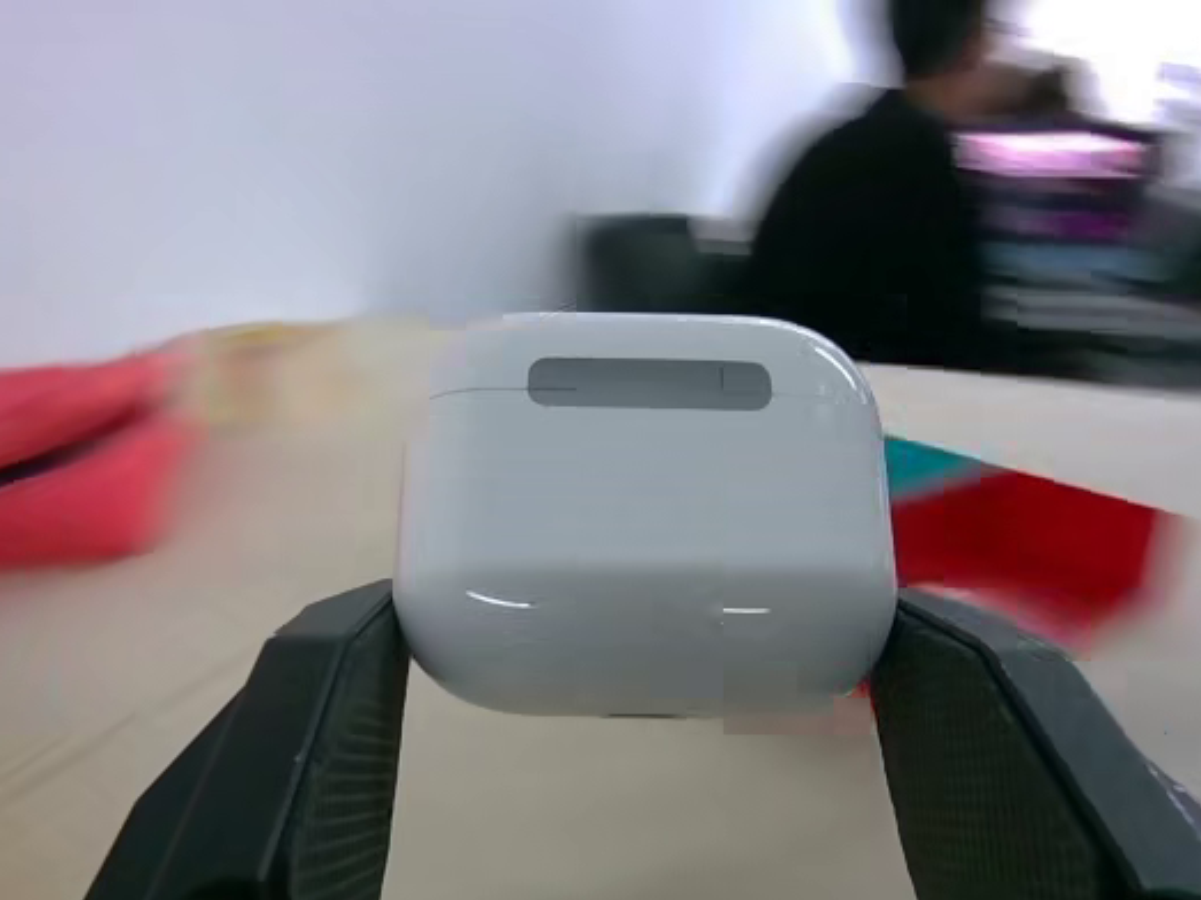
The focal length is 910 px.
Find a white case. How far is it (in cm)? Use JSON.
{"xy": [646, 533], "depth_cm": 8.8}
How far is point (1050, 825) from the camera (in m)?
0.063
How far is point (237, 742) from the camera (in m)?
0.067
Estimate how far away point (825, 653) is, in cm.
9.0
